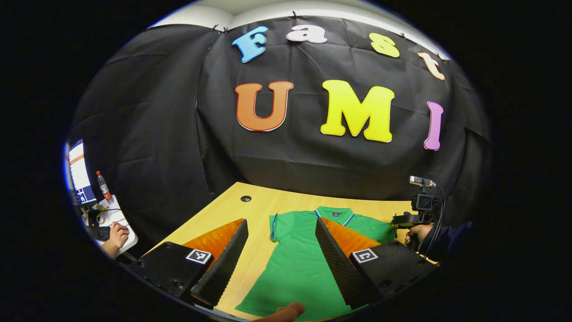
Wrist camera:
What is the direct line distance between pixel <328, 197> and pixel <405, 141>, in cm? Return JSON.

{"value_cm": 52.8}

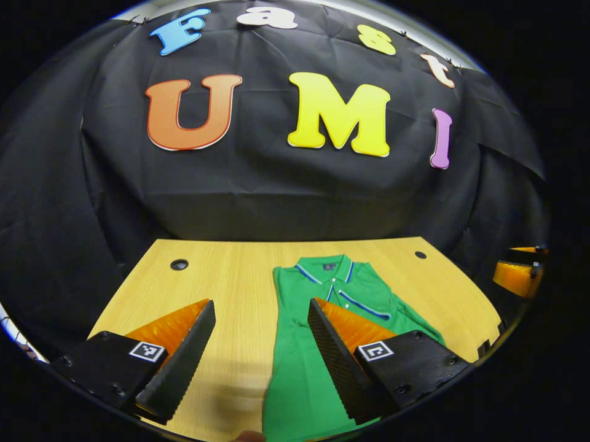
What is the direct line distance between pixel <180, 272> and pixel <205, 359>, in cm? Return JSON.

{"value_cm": 28.6}

